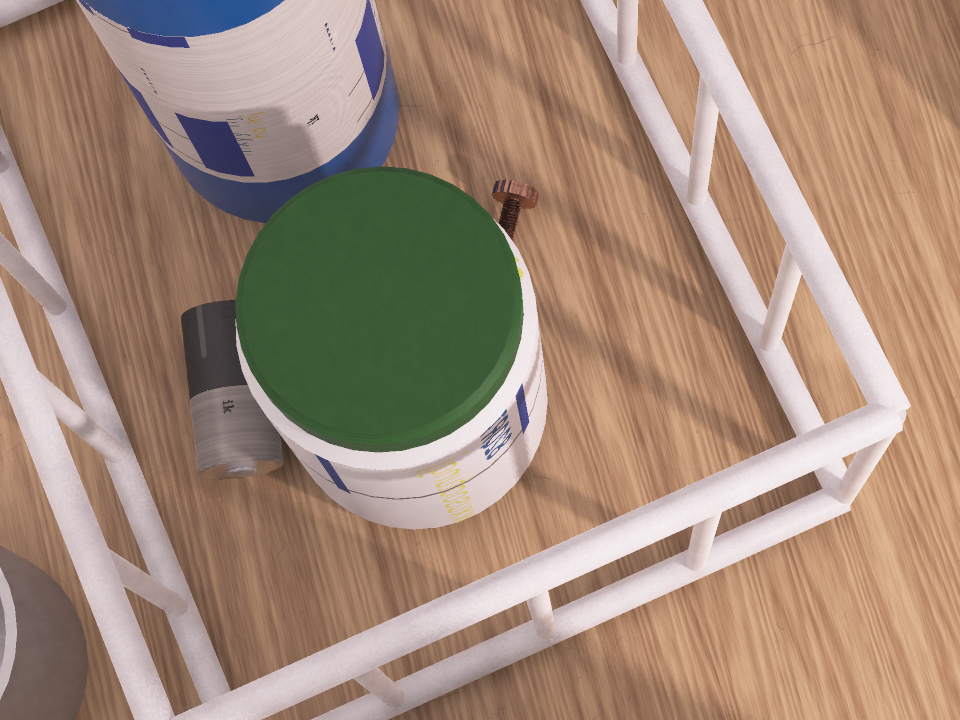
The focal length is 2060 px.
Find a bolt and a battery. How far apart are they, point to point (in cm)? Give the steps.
Bolt: pixel (513, 202), depth ≈ 64.3 cm
Battery: pixel (224, 399), depth ≈ 61.6 cm
Offset in the image plane ≈ 10.6 cm
Depth offset = 64.3 - 61.6 = 2.7 cm
Total distance = √(offset in the image plane² + depth offset²) = √(10.6² + 2.7²) = 10.9 cm
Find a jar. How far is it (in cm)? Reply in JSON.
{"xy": [395, 345], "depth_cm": 52.0}
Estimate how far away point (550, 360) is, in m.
0.639
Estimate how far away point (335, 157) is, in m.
0.618
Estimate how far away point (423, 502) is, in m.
0.581
